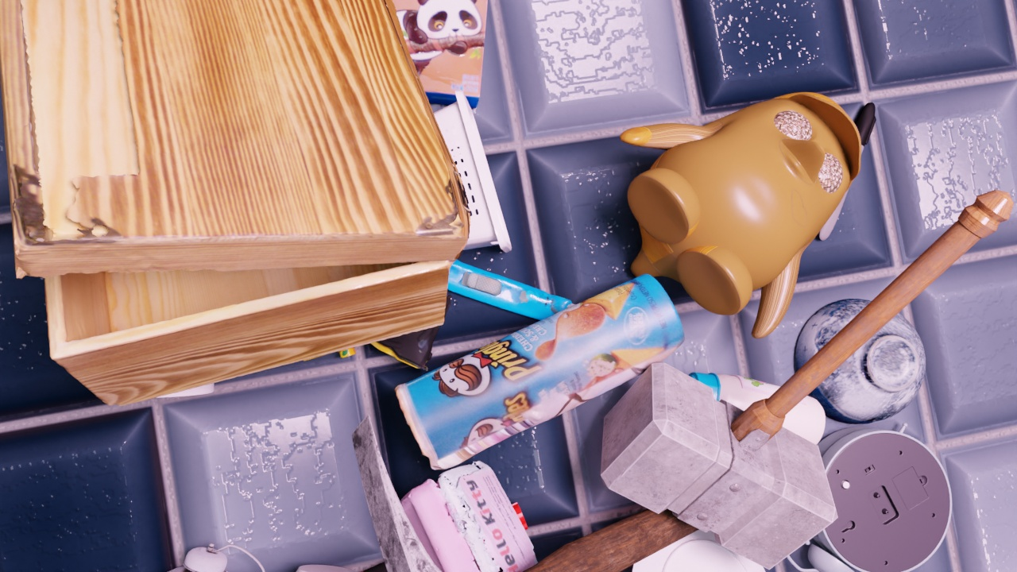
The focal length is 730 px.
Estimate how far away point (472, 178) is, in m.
0.575
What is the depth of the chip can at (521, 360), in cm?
59.4
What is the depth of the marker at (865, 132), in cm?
67.2
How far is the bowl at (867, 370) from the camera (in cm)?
63.9
